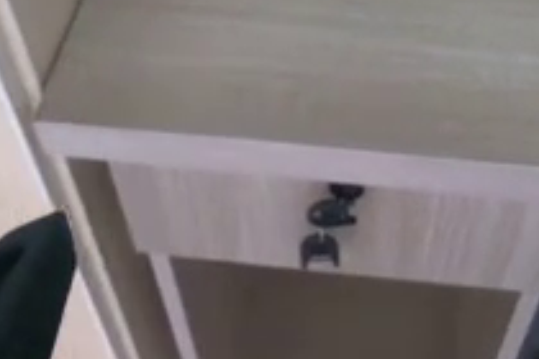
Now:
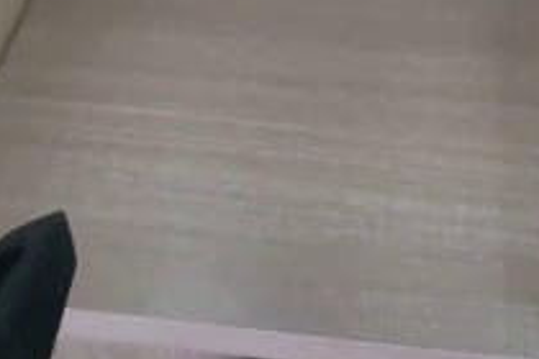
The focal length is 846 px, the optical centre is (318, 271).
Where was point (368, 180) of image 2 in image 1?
[439, 36]
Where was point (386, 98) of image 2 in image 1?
out of view
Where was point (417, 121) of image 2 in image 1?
out of view
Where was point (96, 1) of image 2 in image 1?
out of view
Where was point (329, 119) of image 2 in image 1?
out of view
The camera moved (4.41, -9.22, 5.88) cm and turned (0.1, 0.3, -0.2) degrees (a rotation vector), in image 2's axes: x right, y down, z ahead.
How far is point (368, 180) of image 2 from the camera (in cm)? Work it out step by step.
Match in image 1: (439, 36)
Lens distortion: small
Without the rotation = (439, 36) rotated by (-0.1, -0.3, 0.2) degrees = (435, 38)
Disparity in y = 38 − 180 = -142 px
Pixels from centre = 38 − 271 = -233 px
Depth = (focal length × move down − pixels from centre × move ahead) / disparity = (846 × (-9.22) − (-233) × 5.88) / (-142) = (-7800.12 − (-1370.04)) / (-142) = -6430.08 / (-142) = 45.3 cm
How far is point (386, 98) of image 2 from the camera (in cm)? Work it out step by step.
Match in image 1: out of view, so can't triangulate
Depth by eye ≈ 48.3 cm
